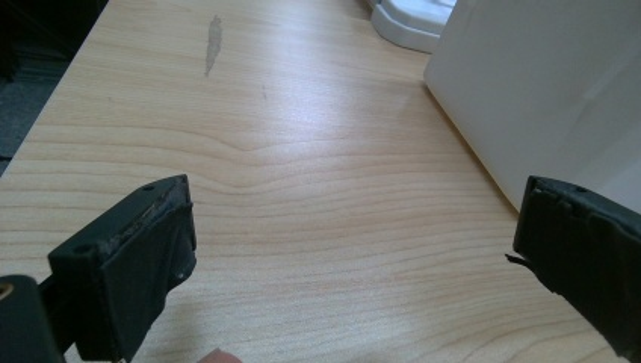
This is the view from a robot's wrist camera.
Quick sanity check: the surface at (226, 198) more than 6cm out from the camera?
yes
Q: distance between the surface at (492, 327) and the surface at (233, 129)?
about 15.1cm
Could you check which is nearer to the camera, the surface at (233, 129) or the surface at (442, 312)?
the surface at (442, 312)
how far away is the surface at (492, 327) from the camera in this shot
about 13.2cm
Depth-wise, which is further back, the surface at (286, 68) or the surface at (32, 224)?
the surface at (286, 68)
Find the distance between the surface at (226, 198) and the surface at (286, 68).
about 12.7cm
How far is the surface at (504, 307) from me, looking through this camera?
about 14.0cm
